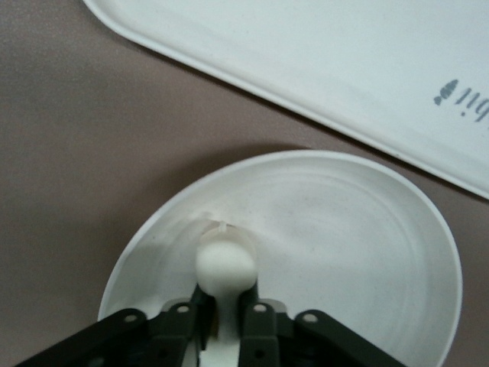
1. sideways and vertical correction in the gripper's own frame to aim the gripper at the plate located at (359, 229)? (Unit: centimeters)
Move the gripper 7.4cm right and 3.8cm up.
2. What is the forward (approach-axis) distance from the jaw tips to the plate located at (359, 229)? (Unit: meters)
Close to 0.005m.
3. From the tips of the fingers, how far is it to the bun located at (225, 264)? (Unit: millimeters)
It's 44mm.
